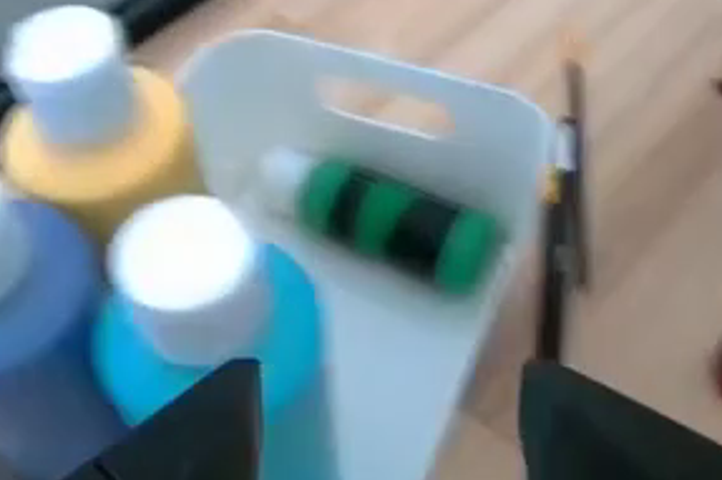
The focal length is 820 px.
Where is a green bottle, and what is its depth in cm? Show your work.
Location: (396, 222)
Edge pixels: (263, 160), (492, 265)
Apparent size = √((492 - 263)² + (265 - 160)²) = 252 px
Real size ≈ 10.4 cm
Depth = focal length × real size / apparent size = 820 × 10.4 / 252 = 33.8 cm
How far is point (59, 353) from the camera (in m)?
0.179
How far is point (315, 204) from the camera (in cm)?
33.2
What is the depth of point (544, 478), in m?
0.096
